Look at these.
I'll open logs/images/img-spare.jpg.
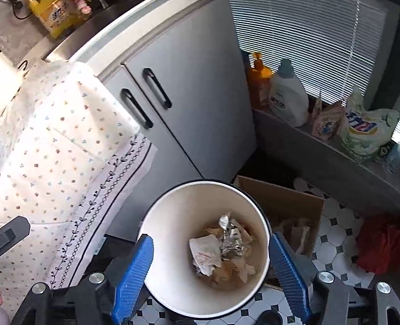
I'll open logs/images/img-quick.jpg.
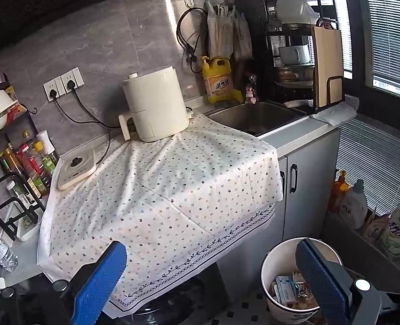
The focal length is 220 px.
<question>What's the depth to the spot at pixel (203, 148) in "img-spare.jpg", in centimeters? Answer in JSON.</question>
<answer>{"value_cm": 70.3}</answer>
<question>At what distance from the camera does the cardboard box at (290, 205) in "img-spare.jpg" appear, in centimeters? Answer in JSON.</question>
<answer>{"value_cm": 65.4}</answer>
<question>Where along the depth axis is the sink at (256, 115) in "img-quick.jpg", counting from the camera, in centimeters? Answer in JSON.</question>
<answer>{"value_cm": 96.3}</answer>
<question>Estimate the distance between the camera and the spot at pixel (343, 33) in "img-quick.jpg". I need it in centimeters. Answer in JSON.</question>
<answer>{"value_cm": 60.7}</answer>
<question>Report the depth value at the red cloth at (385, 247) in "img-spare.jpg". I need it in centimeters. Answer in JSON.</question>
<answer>{"value_cm": 54.9}</answer>
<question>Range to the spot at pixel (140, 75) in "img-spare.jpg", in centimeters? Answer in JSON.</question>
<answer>{"value_cm": 39.7}</answer>
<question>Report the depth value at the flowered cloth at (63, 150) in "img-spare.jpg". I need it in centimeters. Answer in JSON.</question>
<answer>{"value_cm": 31.6}</answer>
